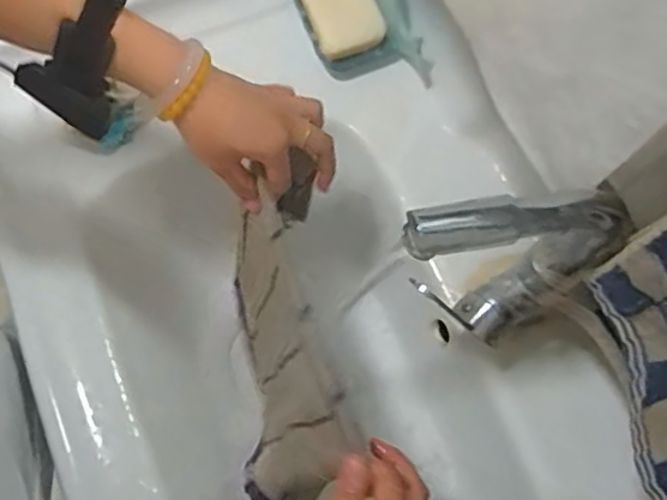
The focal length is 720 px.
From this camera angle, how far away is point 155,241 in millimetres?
674

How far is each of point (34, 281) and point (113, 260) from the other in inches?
3.56

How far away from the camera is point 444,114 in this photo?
68.3cm

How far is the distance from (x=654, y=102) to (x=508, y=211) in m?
0.085

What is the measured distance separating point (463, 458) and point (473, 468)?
0.041 feet

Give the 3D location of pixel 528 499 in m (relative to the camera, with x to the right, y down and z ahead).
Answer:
(0.156, 0.203, 0.598)

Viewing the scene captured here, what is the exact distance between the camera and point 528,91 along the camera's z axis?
48.3 centimetres

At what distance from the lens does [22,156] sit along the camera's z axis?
24.94 inches

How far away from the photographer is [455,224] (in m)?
0.400

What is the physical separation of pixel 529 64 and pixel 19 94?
43.5 cm

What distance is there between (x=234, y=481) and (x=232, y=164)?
30.1 cm

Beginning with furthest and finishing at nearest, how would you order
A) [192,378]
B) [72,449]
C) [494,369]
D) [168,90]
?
[192,378] → [494,369] → [72,449] → [168,90]

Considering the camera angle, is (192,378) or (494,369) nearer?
(494,369)

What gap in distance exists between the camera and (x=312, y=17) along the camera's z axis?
0.685 metres

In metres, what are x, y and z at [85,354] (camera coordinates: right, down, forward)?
(-0.211, 0.088, 0.583)

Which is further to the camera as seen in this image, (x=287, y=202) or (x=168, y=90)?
(x=287, y=202)

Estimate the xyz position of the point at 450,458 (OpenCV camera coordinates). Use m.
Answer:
(0.106, 0.193, 0.672)

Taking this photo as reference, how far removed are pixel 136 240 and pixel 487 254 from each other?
321 mm

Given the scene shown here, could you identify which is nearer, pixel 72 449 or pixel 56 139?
pixel 72 449

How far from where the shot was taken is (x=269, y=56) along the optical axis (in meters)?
0.713

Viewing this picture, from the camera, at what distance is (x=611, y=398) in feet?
1.922

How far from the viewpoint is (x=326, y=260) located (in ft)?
2.253

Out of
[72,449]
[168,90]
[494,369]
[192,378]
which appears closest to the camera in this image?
[168,90]
